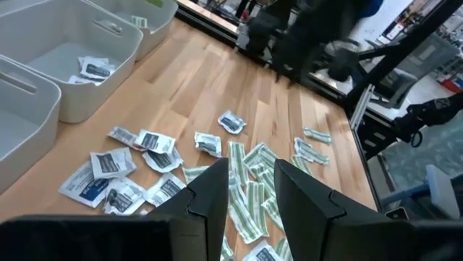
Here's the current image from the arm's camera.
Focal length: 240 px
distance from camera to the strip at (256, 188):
15.4 inches
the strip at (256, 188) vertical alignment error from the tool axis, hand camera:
down: 6.5 inches
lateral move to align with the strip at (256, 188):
right: 1.1 inches
